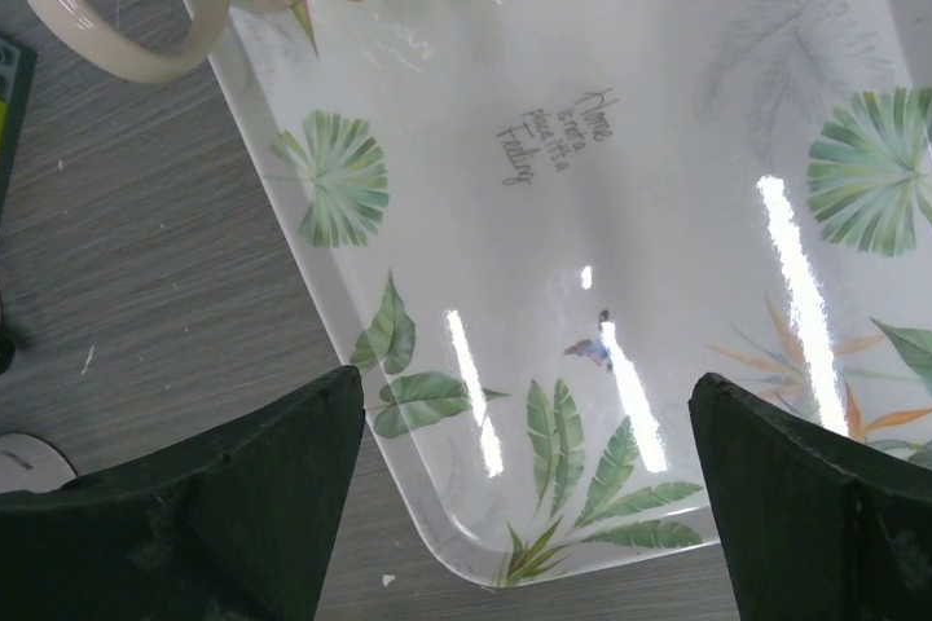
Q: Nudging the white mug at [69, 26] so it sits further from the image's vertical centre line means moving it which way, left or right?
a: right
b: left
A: b
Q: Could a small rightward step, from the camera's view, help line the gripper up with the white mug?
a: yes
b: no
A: b
